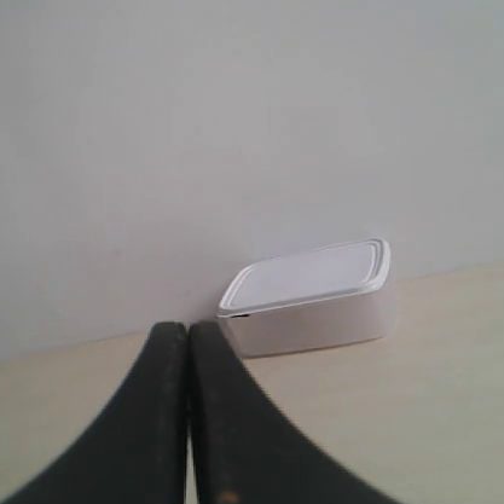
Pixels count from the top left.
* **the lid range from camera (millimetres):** 672
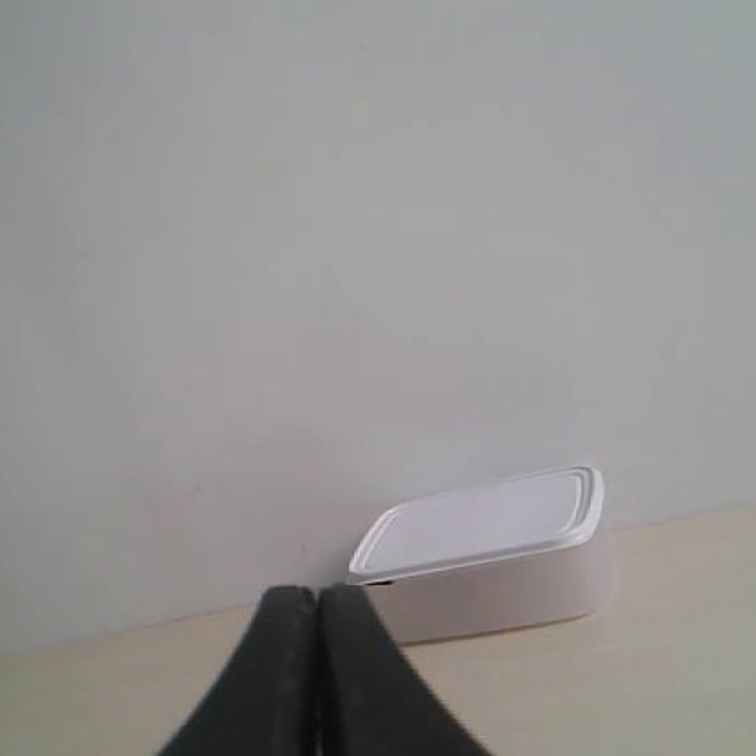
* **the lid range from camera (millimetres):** 675
